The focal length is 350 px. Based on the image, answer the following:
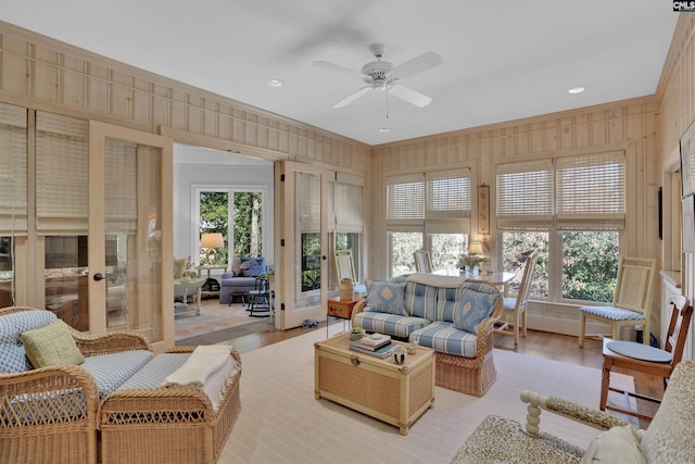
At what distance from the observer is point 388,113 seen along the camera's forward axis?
473cm

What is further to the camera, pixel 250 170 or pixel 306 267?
pixel 250 170

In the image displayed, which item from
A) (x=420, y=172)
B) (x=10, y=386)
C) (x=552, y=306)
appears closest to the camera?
(x=10, y=386)

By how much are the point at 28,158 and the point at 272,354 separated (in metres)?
2.82

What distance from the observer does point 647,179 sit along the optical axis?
4199 mm

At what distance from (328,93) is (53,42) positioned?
2470 mm

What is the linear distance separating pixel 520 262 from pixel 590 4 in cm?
349

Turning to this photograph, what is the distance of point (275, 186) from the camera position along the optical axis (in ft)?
16.8

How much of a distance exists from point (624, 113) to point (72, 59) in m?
5.92

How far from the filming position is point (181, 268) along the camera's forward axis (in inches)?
249

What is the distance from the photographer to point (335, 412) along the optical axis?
8.75 ft

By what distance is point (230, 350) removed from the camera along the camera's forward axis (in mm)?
2607

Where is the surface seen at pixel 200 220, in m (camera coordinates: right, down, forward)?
(-3.27, -0.27, 7.88)

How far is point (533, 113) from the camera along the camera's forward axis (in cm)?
473

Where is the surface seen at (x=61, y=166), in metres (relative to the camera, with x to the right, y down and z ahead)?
(-2.45, -0.56, 3.03)

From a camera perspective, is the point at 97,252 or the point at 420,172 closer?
the point at 97,252

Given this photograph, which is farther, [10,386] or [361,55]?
[361,55]

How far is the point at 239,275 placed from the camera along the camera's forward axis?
7.19m

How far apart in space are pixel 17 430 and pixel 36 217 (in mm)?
1705

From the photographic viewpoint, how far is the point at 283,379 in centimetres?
324

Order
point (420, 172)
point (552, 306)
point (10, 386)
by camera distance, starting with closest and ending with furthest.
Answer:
point (10, 386)
point (552, 306)
point (420, 172)

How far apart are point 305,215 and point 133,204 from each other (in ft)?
7.58

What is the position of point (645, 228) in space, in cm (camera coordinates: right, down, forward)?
(356, -4, 423)
